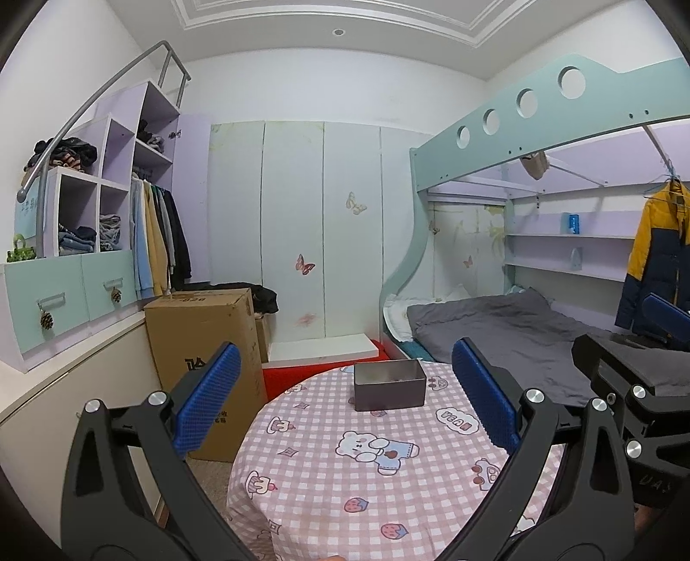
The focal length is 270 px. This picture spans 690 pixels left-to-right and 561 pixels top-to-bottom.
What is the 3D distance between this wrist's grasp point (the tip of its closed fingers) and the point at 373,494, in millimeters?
302

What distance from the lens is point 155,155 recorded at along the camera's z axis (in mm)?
1133

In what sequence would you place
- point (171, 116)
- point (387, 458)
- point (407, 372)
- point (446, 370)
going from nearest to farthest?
point (387, 458)
point (407, 372)
point (446, 370)
point (171, 116)

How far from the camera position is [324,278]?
5.584 ft

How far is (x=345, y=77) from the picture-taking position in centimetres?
162.3

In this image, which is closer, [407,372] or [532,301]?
[407,372]

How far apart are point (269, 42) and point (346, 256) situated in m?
1.727

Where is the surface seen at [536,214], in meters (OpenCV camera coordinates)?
(1.449, -0.391, 1.638)

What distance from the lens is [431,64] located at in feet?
5.729

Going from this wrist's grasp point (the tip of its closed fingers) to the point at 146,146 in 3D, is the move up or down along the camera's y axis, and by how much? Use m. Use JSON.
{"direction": "up", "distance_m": 0.650}

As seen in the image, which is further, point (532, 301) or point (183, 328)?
point (532, 301)

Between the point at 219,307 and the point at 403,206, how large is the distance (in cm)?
133.7

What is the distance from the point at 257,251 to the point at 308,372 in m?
0.788

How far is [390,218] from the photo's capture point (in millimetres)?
1751

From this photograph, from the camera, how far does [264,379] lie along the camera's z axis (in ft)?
4.186

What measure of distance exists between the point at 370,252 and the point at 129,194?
1454 millimetres

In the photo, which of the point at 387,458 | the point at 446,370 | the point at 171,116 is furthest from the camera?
the point at 171,116

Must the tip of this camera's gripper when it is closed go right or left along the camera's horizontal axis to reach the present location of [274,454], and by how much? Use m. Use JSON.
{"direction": "left", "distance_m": 0.117}

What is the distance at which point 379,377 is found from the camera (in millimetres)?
558

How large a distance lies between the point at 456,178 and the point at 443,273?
79.2 cm

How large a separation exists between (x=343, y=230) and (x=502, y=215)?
1.350 meters

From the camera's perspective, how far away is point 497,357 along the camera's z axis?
3.245 ft

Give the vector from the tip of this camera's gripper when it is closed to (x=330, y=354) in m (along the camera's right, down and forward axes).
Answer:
(-0.090, 0.463, 1.322)

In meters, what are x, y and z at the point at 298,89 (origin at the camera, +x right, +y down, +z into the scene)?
(-0.343, -1.238, 1.564)

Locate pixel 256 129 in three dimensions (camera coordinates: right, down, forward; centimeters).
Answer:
(-59.5, -90.1, 152.7)

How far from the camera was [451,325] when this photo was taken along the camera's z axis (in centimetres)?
142.6

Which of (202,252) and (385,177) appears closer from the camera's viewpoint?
(202,252)
